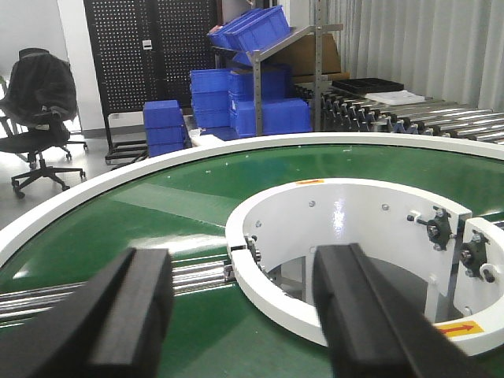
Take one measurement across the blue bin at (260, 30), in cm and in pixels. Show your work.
Physical size ≈ 41.4 cm
Edge pixels: (231, 47), (284, 18)
Apparent size = √((284 − 231)² + (47 − 18)²) = 60 px
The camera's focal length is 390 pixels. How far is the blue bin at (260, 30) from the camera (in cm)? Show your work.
Depth = focal length × physical size ÷ apparent size = 390 × 41.4 ÷ 60 = 269.1 cm
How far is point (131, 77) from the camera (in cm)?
427.6
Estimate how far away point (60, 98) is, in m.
3.483
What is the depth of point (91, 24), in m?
4.046
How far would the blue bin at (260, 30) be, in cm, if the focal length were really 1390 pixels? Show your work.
Depth = focal length × physical size ÷ apparent size = 1390 × 41.4 ÷ 60 = 959.1 cm
